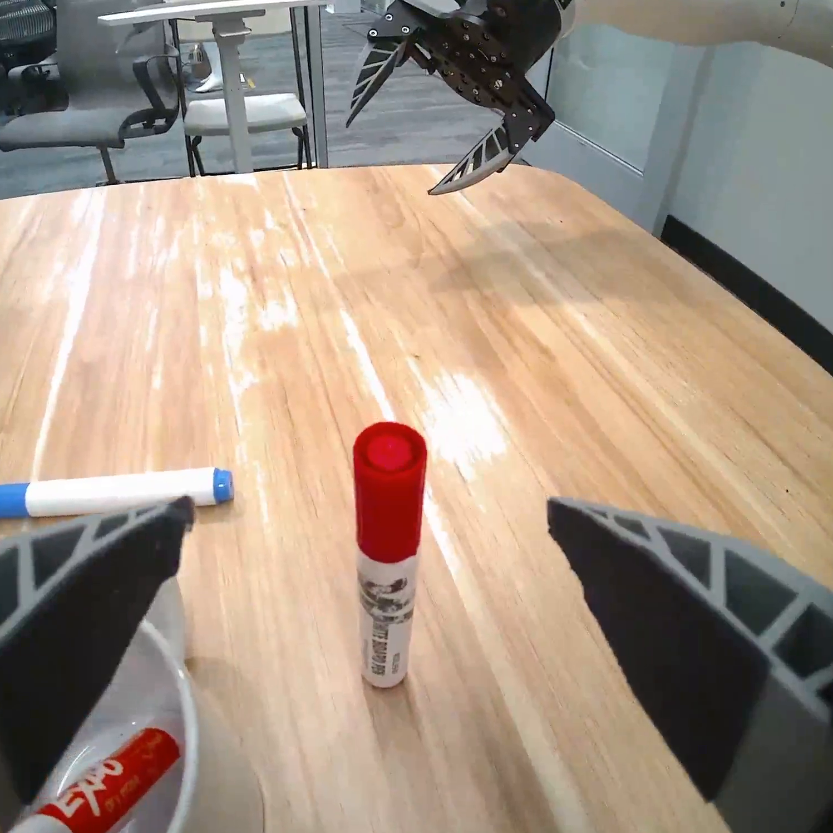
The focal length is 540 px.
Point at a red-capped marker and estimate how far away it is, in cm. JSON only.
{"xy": [389, 452], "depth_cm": 12.0}
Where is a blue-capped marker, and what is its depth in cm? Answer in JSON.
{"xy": [206, 486], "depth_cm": 25.4}
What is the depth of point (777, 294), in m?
1.582
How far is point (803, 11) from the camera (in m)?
0.381
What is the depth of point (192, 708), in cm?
12.3
